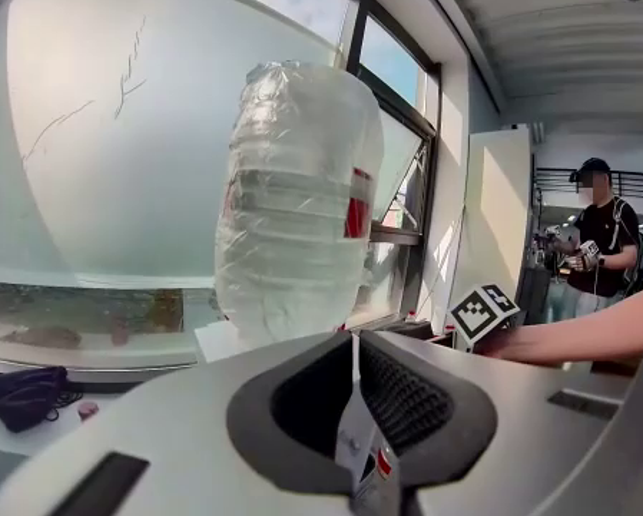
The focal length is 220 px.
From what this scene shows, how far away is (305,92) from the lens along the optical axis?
23.4 centimetres

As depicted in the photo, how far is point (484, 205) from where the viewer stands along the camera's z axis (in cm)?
113.1

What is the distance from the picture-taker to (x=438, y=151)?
1.350 meters

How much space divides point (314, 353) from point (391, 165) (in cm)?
146.2

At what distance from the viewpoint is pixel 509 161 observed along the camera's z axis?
0.966m

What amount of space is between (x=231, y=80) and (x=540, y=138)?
7.184 meters

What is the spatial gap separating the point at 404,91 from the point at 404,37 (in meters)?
0.433

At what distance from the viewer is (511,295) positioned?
103.1 cm

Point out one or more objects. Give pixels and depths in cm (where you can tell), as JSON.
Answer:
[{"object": "bottle", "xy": [295, 198], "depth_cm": 25.7}, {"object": "person", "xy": [593, 232]}]

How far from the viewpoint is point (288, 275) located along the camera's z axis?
0.274 meters

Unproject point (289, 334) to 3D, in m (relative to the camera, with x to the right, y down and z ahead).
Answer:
(-0.044, 0.104, 0.295)

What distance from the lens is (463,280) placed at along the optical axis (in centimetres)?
128.4

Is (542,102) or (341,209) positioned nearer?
(341,209)

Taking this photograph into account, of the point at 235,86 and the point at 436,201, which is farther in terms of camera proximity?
the point at 436,201

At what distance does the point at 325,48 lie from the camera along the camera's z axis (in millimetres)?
806

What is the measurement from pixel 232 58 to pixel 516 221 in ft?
5.551

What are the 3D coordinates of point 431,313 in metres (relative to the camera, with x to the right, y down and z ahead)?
(0.792, 0.426, 1.465)

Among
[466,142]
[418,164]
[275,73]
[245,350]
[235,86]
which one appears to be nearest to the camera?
[275,73]
